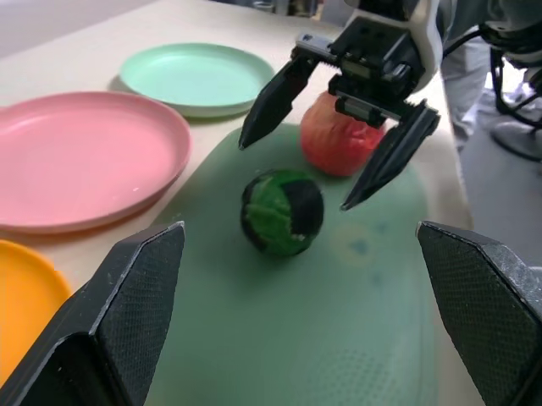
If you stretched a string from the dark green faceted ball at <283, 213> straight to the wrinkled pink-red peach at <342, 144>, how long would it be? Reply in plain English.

Measured point to point, the dark green faceted ball at <283, 213> and the wrinkled pink-red peach at <342, 144> are 10.6 cm apart.

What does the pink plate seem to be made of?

It seems to be made of plastic.

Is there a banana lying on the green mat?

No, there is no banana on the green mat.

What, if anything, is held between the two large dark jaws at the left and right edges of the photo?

Nothing is held between them; the jaws are open.

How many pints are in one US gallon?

Eight pints

